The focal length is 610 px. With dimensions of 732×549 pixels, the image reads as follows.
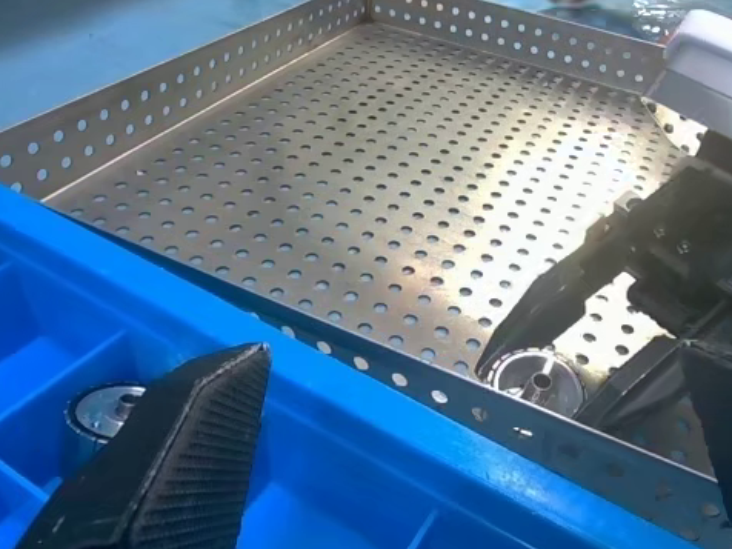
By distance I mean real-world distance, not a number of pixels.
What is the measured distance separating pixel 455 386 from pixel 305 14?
40.1 cm

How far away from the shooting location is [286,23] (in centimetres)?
48.5

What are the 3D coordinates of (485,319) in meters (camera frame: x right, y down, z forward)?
(0.056, 0.022, 0.280)

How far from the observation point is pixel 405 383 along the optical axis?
8.34 inches

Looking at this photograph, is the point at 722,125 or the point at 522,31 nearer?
the point at 722,125

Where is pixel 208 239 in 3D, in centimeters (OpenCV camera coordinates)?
(-8.0, -1.7, 31.5)

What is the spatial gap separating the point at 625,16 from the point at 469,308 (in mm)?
495

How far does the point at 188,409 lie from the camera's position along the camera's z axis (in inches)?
2.93

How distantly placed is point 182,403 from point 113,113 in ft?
1.081

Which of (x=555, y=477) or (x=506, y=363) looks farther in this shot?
(x=506, y=363)

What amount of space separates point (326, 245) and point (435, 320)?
75 millimetres

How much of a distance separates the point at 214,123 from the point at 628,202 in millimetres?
279

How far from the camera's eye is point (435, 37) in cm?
55.9

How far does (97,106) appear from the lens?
1.156ft

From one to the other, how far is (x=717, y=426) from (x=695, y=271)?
0.123 m

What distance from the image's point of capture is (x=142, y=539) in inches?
2.41

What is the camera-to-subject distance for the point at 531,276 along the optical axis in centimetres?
30.4

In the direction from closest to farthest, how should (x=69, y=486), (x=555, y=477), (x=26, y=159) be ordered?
(x=69, y=486)
(x=555, y=477)
(x=26, y=159)

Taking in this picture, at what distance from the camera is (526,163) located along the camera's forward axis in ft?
1.268

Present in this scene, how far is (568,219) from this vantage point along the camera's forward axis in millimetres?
345

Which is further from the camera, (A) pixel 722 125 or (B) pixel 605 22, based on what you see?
(B) pixel 605 22

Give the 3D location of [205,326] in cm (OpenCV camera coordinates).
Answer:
(-4.4, 1.5, 17.0)

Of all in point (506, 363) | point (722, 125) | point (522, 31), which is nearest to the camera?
point (722, 125)
